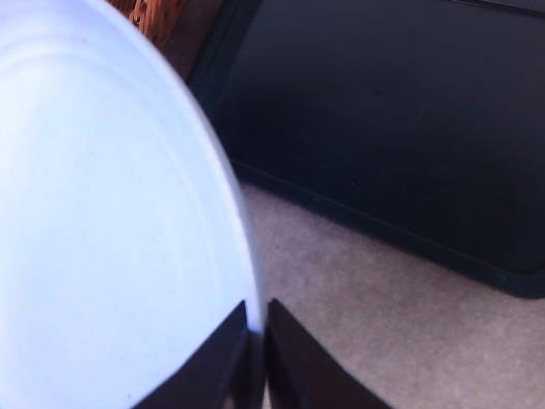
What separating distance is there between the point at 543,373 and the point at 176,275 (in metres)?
0.201

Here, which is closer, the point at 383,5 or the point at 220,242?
the point at 220,242

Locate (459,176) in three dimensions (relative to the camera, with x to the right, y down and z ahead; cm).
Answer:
(10.4, -1.6, 26.7)

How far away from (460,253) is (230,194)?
0.195m

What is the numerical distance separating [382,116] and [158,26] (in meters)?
0.162

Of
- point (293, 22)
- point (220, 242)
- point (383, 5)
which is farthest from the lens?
point (293, 22)

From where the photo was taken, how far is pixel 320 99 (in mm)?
307

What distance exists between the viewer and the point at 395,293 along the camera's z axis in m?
0.269

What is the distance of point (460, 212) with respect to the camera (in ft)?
0.863

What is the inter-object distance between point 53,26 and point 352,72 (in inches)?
7.92

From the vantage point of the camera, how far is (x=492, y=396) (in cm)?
24.4

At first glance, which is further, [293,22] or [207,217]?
[293,22]

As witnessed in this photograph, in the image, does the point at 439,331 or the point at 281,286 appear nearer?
the point at 439,331

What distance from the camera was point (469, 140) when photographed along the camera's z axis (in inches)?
10.62

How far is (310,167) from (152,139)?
17.1 cm

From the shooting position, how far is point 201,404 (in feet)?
0.242

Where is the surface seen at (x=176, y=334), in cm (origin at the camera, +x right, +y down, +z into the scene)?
(-2.9, 3.9, 14.2)

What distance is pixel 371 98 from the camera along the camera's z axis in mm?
295

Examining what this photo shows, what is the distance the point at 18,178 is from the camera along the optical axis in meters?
0.170

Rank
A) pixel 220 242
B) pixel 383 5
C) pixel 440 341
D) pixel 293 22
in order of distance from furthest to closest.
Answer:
pixel 293 22 > pixel 383 5 > pixel 440 341 > pixel 220 242

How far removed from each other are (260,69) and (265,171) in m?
0.074

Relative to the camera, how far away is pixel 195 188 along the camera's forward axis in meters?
0.133

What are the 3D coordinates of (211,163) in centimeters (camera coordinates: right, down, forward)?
(-1.3, -0.9, 10.0)
